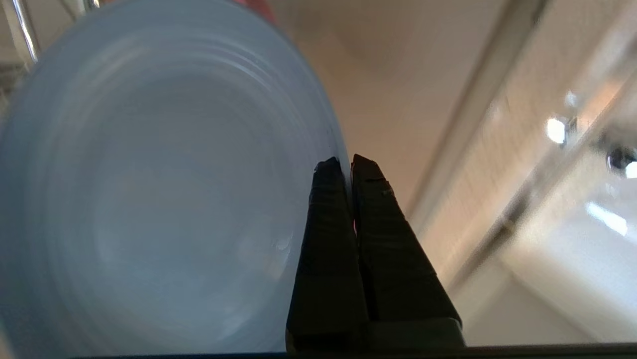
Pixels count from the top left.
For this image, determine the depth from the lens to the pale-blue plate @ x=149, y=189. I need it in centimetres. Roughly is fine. 17 centimetres
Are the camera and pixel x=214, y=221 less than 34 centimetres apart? yes
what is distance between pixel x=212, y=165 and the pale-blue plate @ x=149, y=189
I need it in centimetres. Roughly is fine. 4 centimetres
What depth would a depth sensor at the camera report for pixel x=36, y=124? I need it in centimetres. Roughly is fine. 16 centimetres
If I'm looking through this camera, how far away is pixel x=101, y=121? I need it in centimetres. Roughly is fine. 16 centimetres
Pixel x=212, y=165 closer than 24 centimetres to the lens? yes
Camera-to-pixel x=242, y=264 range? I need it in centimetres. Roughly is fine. 15 centimetres
